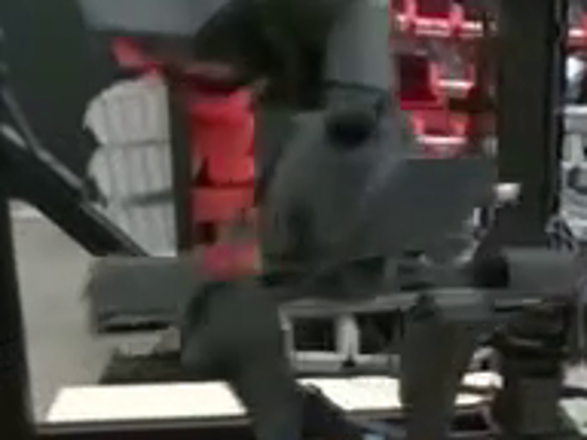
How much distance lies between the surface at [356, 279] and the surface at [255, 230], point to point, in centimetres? Estimated: 4.0 centimetres.
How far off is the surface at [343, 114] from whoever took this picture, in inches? Roughly 14.4 inches.
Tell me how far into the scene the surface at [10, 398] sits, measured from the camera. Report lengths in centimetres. Roughly 67.5 centimetres from the viewpoint.
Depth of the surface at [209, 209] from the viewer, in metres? 2.732 metres, roughly.
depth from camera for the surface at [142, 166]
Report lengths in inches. Around 107.7 inches.
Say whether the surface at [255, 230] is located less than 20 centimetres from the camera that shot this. No.
